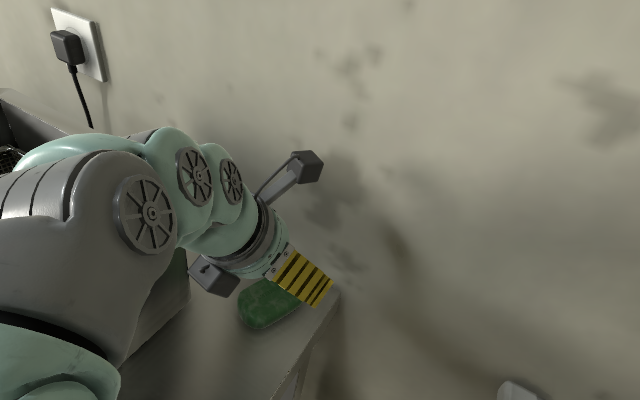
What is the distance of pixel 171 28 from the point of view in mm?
426

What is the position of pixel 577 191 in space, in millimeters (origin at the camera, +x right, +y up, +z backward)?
(212, 7, -297)

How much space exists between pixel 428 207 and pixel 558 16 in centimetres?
19.0

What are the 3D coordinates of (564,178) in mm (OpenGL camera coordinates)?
(202, 18, -297)

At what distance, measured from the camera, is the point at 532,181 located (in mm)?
311

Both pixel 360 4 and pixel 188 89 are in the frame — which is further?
pixel 188 89

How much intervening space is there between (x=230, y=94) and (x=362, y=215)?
0.21 m

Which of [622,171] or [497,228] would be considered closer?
[622,171]

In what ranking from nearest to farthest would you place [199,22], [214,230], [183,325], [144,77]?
1. [214,230]
2. [199,22]
3. [183,325]
4. [144,77]

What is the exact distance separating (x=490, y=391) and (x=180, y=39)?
22.83 inches

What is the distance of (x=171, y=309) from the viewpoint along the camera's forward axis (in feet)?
1.34

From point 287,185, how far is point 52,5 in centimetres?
48.0

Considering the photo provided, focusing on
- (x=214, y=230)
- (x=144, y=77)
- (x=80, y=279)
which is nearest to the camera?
(x=80, y=279)

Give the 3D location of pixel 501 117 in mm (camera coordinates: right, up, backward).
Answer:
(150, 68, -298)

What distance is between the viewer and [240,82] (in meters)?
0.41

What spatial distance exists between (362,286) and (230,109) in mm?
284

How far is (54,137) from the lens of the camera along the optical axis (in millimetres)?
375

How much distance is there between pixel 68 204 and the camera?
5.01 inches

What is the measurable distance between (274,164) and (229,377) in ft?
0.81

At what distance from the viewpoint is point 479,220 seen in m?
0.35

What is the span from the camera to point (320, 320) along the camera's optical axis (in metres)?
0.46

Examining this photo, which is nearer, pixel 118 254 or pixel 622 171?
pixel 118 254

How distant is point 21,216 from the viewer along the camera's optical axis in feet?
0.42
